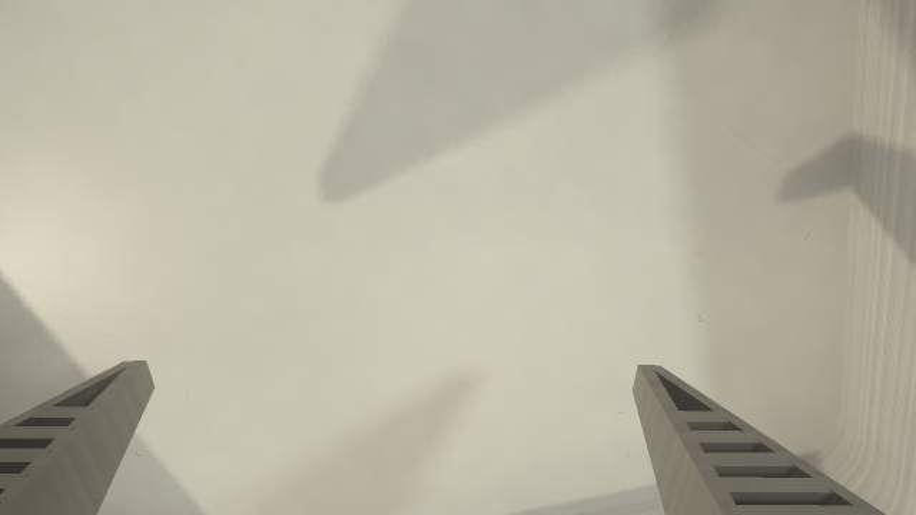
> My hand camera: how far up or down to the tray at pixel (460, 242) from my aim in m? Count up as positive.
+0.009
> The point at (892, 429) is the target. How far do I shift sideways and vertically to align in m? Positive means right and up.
[+0.109, -0.029]
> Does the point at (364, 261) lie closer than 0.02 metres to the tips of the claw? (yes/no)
no
